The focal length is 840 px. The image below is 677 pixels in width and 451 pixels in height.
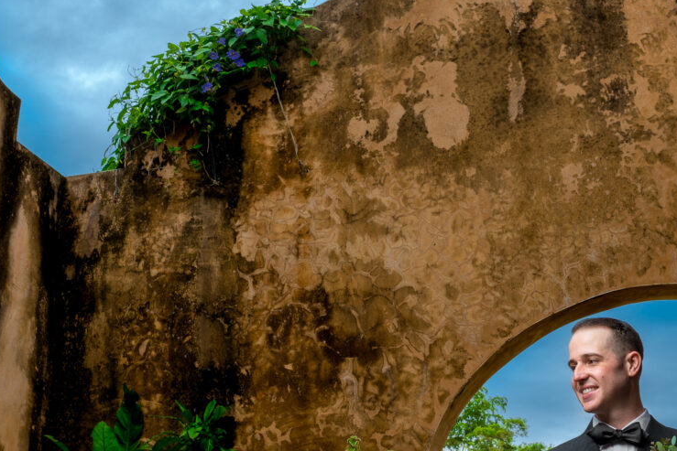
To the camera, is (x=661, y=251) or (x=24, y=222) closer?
(x=661, y=251)

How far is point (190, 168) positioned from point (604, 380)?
9.56 feet

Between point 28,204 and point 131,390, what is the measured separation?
1308 millimetres

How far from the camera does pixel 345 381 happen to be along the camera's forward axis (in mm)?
4125

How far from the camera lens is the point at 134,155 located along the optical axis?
16.2ft

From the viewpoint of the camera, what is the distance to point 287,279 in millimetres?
4392

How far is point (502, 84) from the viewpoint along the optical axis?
439cm

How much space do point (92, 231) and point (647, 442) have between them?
3.40 m

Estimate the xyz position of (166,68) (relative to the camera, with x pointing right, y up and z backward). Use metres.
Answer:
(-1.02, 0.94, -5.01)

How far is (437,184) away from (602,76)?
39.3 inches

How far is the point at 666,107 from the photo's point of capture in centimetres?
415

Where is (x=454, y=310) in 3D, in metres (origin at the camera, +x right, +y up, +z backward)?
(0.57, -0.42, -4.09)

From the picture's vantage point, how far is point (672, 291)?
155 inches

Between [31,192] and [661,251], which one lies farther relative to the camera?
[31,192]

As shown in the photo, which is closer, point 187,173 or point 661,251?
point 661,251

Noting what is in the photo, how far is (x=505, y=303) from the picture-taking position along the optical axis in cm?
405

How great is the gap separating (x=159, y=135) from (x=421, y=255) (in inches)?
68.7

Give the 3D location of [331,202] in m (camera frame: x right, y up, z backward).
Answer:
(-0.04, 0.12, -4.46)

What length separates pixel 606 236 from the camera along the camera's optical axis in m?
4.01

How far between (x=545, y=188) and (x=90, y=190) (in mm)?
2608

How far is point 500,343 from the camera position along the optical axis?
4.00 meters
